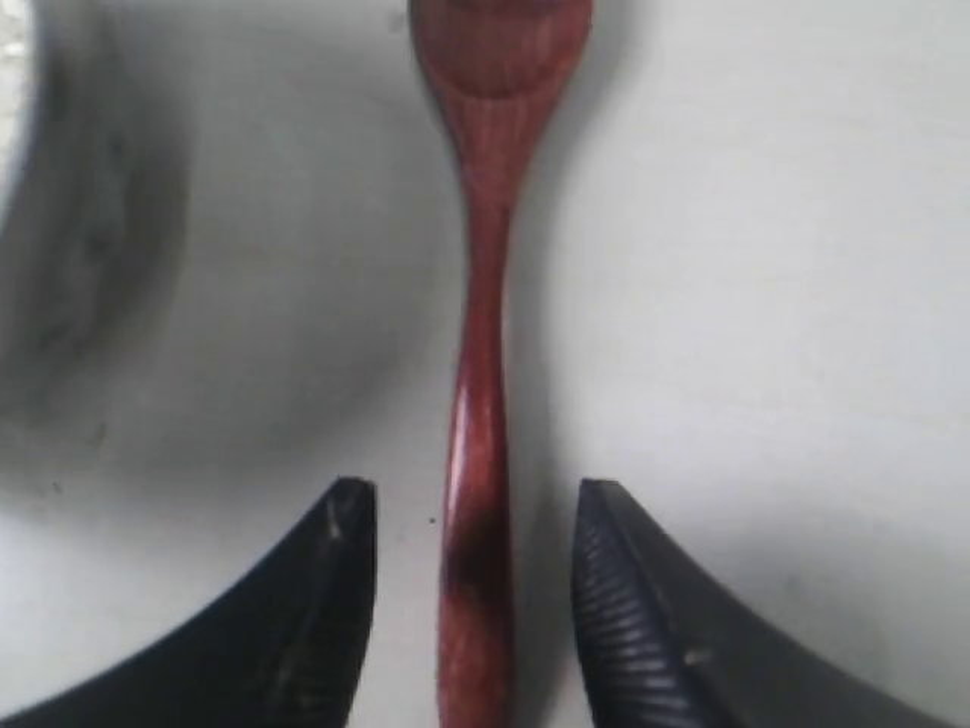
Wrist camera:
How far must you still advance to be level with the spoon at (496, 59), in centimeters? Return JSON.
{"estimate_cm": 6.7}
How far must the end effector travel sideways and vertically to aim directly at the spoon at (496, 59), in centimeters? Return JSON. Use signs: + is left and up.
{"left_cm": -0.4, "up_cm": 7.1}
